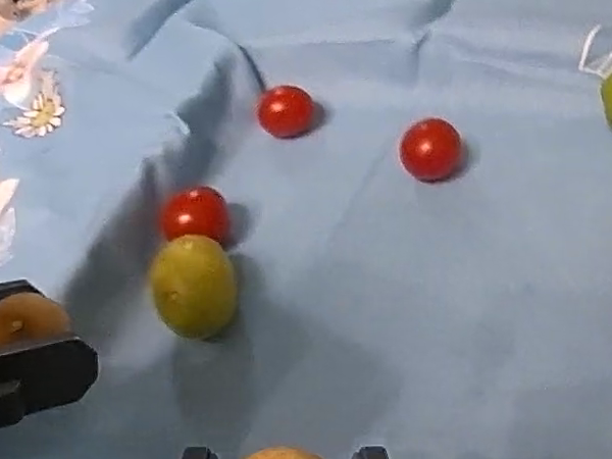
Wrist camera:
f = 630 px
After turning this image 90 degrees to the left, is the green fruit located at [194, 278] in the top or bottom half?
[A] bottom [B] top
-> [A] bottom
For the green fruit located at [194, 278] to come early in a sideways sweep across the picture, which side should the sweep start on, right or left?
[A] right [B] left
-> [B] left
